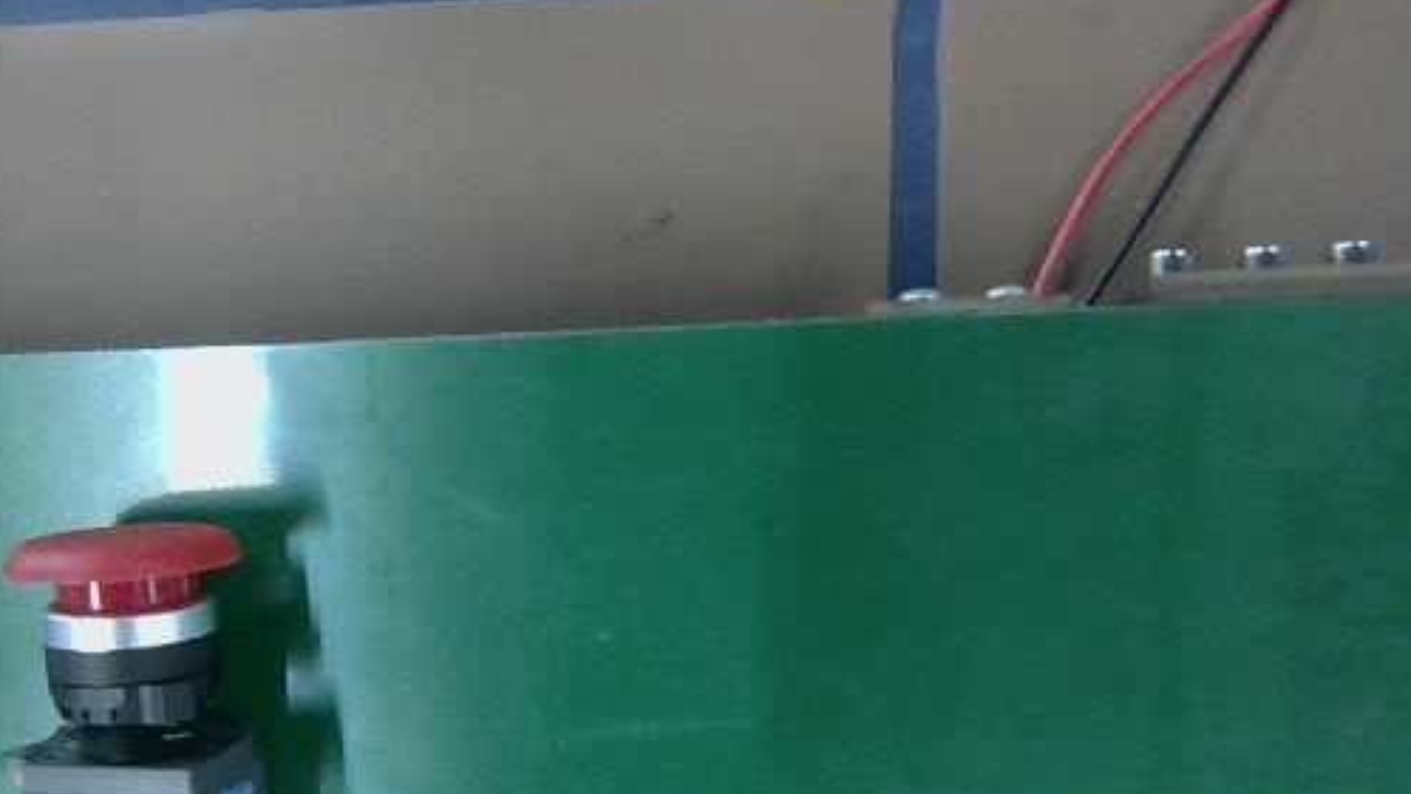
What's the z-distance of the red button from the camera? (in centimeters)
22.4 centimetres.
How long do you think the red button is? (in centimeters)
3.6 centimetres.
